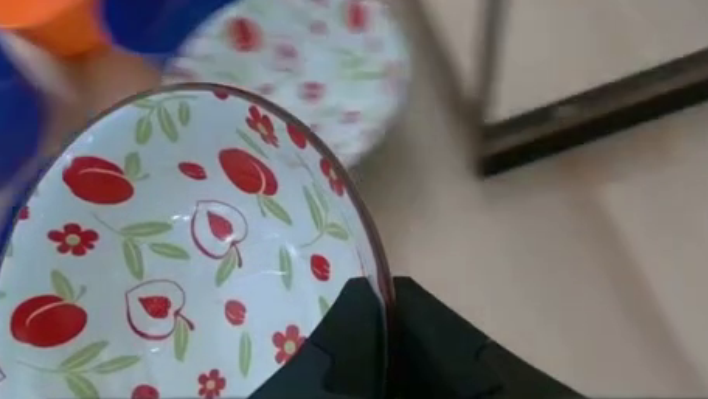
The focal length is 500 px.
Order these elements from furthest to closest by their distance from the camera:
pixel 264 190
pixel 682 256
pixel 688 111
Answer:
pixel 688 111
pixel 682 256
pixel 264 190

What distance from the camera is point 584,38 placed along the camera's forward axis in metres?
0.220

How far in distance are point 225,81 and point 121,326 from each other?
0.159 m

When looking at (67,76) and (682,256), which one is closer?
(682,256)

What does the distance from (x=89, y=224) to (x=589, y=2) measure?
0.721ft

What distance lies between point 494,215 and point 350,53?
11.0cm

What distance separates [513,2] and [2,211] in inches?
12.57

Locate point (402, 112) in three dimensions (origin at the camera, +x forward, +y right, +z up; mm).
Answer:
(277, 26, 47)

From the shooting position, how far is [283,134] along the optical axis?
11.5 cm

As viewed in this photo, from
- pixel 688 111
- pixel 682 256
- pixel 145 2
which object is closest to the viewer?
pixel 682 256

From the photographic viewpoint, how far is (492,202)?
246 millimetres

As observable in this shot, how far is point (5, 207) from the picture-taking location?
1.016ft

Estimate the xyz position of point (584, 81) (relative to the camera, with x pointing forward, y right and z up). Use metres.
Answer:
(0.211, 0.095, 0.048)

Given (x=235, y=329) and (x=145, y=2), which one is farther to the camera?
(x=145, y=2)

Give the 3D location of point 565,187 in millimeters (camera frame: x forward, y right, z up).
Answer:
(242, 101, 6)

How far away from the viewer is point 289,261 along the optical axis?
0.125 metres

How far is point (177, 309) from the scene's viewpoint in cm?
13.5

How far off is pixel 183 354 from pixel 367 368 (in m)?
0.084

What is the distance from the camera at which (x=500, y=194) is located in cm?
24.7

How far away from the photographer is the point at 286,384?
6.1cm

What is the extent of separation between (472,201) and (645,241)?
7.7 cm

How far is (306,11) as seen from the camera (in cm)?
25.3

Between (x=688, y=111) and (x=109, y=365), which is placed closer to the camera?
(x=109, y=365)
